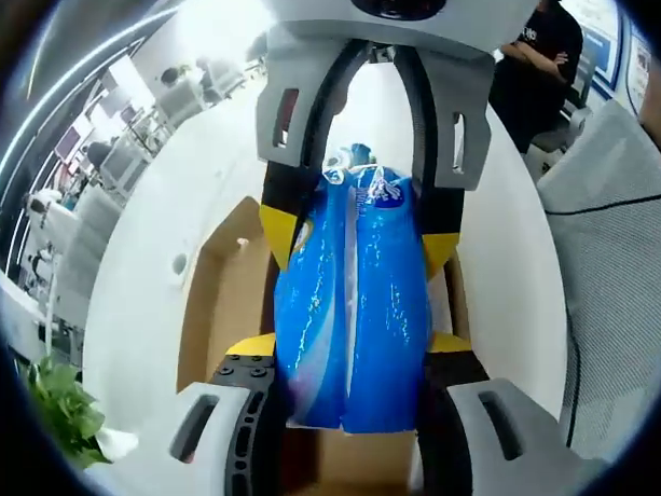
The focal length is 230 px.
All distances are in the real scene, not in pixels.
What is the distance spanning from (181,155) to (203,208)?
1.213ft

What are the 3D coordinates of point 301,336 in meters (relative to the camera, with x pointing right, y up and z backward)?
(-0.012, -0.035, -0.084)

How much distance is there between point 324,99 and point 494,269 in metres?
0.25

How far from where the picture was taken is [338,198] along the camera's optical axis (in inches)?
4.26

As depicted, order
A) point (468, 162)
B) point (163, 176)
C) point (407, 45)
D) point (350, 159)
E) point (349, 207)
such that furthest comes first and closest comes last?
point (163, 176), point (350, 159), point (349, 207), point (468, 162), point (407, 45)

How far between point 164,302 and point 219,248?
0.18 metres

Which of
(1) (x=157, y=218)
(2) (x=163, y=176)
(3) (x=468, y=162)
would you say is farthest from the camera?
(2) (x=163, y=176)

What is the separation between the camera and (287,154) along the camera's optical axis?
0.304 ft

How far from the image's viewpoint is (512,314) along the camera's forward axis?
0.19 metres

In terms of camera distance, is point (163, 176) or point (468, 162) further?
point (163, 176)

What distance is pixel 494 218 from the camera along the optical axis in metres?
0.24

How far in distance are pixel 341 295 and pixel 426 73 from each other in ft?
0.31

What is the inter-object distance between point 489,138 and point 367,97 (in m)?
0.47

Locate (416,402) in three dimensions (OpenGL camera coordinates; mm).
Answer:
(32, -60, -68)

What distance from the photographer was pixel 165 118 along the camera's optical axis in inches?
63.37

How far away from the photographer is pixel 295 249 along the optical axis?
109 mm

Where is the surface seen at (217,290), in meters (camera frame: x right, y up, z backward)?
(-0.156, -0.060, -0.285)

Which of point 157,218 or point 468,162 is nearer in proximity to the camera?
point 468,162

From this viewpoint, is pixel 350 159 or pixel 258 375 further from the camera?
pixel 350 159

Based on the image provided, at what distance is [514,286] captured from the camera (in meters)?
0.20

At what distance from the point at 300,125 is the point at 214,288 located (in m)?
0.27

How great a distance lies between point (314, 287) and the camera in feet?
0.30

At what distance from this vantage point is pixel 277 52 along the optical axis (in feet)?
0.21
